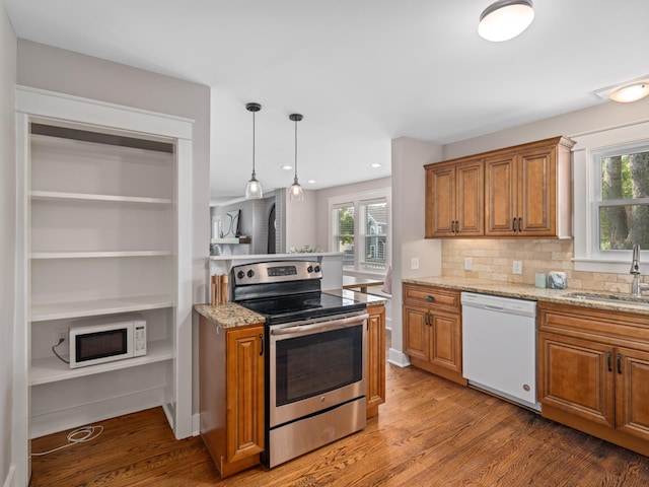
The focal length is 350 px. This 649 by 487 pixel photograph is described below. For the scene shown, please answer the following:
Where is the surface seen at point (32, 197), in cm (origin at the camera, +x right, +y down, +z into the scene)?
(-173, -27, 209)

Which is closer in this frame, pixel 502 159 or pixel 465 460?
pixel 465 460

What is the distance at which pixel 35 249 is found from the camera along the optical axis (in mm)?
2270

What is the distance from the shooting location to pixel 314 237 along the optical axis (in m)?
7.50

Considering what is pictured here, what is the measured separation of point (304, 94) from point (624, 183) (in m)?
2.62

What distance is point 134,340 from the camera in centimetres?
234

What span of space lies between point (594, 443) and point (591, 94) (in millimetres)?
2468

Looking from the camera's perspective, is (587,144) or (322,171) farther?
(322,171)

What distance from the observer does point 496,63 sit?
2.19 meters

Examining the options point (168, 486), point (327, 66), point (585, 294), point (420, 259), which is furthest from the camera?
point (420, 259)

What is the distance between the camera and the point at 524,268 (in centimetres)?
332

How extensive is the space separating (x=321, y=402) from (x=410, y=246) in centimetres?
201

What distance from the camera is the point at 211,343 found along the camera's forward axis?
7.11 feet

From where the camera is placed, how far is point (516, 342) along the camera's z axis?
9.07 feet

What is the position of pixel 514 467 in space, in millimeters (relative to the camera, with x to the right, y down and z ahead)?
(1129, 1328, 2092)

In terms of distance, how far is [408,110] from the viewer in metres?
2.96

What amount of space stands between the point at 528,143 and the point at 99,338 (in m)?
3.56

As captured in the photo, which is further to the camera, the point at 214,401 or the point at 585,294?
the point at 585,294

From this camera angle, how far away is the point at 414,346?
3594 millimetres

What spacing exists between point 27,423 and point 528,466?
2864 mm

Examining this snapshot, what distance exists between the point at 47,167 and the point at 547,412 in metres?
3.90

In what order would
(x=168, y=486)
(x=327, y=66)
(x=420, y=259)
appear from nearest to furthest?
(x=168, y=486)
(x=327, y=66)
(x=420, y=259)

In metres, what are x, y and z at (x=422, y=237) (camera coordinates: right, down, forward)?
(1.07, -0.06, 3.85)
